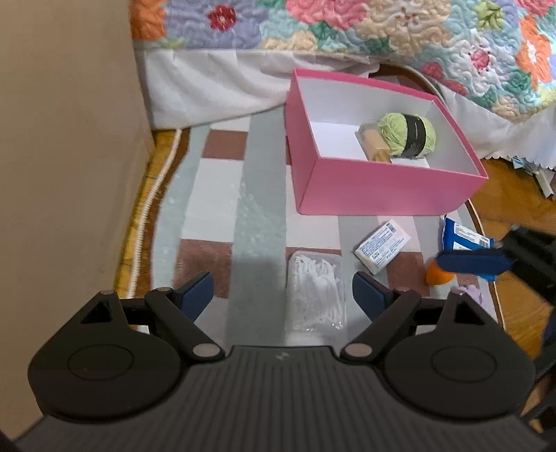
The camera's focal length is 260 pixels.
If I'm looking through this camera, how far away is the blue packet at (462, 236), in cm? around 33.5 centimetres
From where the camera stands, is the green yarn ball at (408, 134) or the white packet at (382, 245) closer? the white packet
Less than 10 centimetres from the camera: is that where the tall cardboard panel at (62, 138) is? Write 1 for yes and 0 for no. 0
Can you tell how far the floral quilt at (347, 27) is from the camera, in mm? around 337 millimetres
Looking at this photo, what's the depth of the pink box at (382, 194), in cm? around 30.4 centimetres
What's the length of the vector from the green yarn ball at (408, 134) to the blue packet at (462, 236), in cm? around 18.8 centimetres
